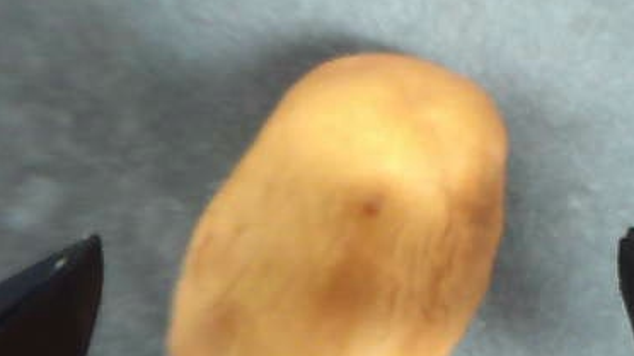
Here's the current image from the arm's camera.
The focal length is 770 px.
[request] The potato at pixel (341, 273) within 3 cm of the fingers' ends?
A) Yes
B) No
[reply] A
